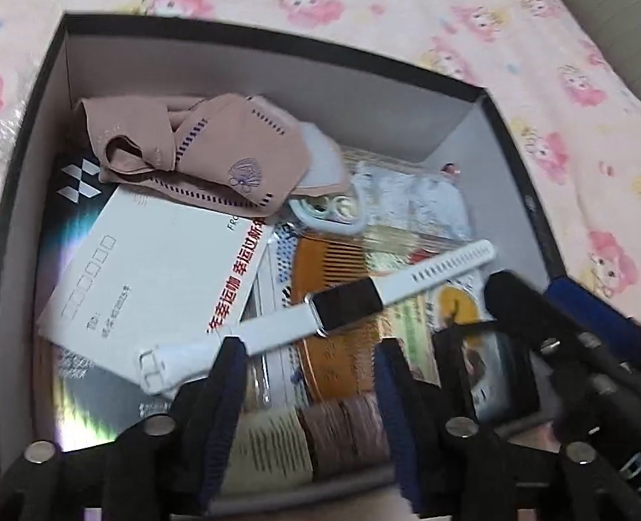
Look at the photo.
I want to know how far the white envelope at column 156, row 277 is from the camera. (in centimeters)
Approximately 19.0 centimeters.

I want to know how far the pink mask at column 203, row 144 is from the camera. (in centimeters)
Approximately 20.3 centimeters.

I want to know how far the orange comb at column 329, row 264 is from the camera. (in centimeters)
Approximately 23.2 centimeters.

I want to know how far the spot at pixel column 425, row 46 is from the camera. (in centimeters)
Approximately 43.6 centimeters.

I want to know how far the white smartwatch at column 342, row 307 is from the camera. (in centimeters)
Approximately 21.5 centimeters.

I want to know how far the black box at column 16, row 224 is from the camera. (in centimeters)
Approximately 13.2 centimeters.

